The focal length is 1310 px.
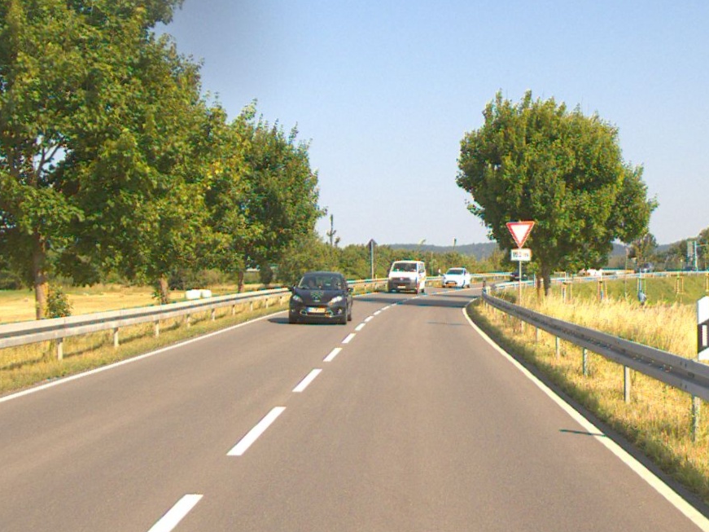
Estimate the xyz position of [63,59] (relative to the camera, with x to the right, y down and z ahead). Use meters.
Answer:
(-6.24, -4.20, 28.70)

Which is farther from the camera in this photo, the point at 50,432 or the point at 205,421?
the point at 205,421

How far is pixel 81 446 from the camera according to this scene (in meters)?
11.6

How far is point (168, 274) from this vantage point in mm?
44606

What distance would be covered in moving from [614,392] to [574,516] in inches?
329

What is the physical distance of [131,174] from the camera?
99.9 feet

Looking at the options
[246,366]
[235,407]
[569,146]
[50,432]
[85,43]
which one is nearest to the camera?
[50,432]

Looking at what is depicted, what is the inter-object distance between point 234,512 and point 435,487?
162cm

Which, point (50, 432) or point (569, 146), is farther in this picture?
point (569, 146)

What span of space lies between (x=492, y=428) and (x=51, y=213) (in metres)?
19.5

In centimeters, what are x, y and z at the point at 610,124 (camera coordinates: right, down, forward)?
(1149, -604, 5831)

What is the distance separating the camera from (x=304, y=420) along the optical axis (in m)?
13.5

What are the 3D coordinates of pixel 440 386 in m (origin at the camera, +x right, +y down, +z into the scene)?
(1.16, 1.54, 17.51)

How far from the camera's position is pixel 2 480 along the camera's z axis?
32.2ft

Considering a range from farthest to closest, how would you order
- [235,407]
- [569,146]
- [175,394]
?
[569,146], [175,394], [235,407]

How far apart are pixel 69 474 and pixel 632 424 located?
5.82m

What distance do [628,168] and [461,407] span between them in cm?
4546

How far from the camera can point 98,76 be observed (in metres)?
29.3

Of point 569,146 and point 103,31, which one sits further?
point 569,146

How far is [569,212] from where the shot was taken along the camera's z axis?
5605 centimetres

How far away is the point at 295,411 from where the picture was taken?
14449 mm

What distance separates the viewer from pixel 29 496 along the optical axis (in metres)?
9.06

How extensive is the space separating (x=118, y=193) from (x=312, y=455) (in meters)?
21.4
